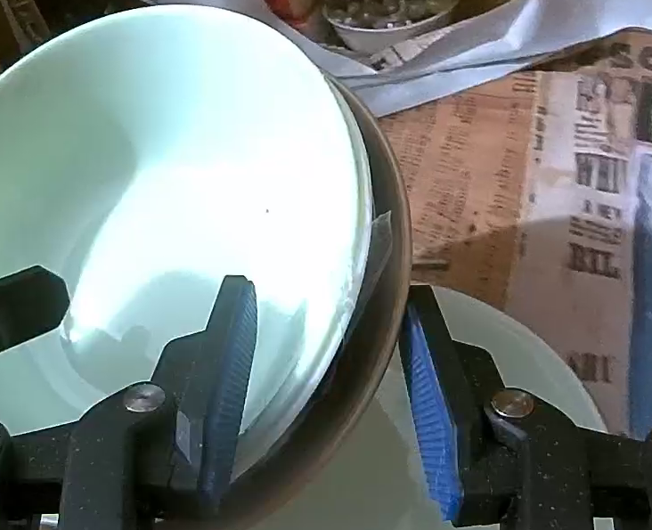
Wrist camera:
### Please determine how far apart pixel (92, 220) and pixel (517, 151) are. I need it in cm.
Roughly 25 cm.

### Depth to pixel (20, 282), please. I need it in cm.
Roughly 13 cm.

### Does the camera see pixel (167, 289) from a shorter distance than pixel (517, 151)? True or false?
True.

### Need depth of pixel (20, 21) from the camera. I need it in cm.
Roughly 32 cm.

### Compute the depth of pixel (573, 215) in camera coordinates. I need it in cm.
Roughly 28 cm.

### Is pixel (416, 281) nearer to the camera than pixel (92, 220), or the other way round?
Pixel (92, 220).

